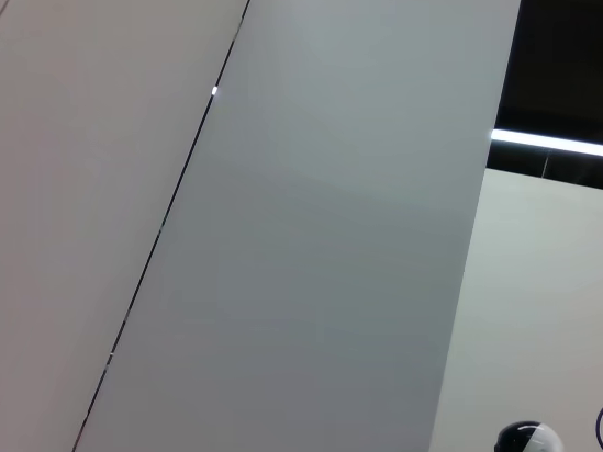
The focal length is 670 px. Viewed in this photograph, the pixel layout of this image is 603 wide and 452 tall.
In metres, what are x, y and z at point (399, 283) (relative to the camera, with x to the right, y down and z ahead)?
(0.123, 0.073, 0.847)

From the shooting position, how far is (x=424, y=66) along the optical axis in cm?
95.9

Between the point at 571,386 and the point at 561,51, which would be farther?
the point at 561,51

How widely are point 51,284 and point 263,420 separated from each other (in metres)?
0.293

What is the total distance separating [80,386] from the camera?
30.93 inches

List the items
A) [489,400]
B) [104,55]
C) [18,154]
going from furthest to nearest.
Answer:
[489,400], [104,55], [18,154]

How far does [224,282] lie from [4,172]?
34.6 cm

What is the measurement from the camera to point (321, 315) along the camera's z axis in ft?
2.747

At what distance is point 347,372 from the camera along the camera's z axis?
0.808 metres

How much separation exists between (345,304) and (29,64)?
459 millimetres

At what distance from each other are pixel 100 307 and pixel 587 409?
8.184 ft

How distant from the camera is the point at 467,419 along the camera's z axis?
2.716 m

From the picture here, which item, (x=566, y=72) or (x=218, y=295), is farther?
(x=566, y=72)

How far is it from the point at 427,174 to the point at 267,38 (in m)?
0.318

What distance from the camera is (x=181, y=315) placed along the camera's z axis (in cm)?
84.9

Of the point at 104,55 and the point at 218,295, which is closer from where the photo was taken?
the point at 104,55

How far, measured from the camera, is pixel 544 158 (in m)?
4.163

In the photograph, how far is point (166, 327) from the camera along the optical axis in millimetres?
845

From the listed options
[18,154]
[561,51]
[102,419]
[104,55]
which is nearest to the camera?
[18,154]

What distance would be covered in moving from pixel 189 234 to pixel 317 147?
0.700 ft

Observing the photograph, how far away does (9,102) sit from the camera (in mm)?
567

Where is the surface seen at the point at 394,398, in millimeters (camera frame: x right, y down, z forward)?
(109, 203, 793)

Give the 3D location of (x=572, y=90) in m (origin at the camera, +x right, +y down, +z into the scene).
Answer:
(1.474, -0.740, 3.719)
